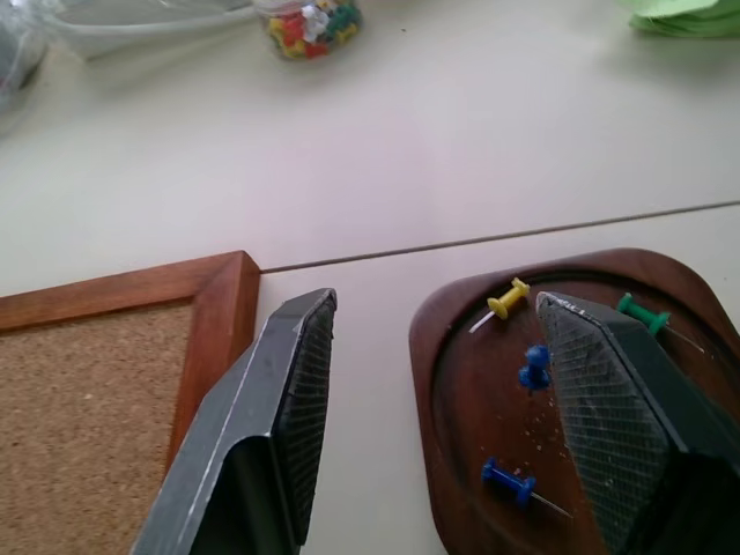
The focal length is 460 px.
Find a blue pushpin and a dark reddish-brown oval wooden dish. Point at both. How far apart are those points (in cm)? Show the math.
Blue pushpin: pixel (533, 376), depth ≈ 16.9 cm
Dark reddish-brown oval wooden dish: pixel (476, 411), depth ≈ 17.0 cm
Gap across the image ≈ 2.5 cm
Depth gap = 17.0 − 16.9 = 0.1 cm
Total distance = √(gap across the image² + depth gap²) = √(2.5² + 0.1²) = 2.5 cm
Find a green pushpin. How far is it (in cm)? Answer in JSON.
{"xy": [659, 324], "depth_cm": 16.5}
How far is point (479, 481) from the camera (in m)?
0.16
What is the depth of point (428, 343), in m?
0.19
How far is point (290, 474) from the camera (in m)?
0.06
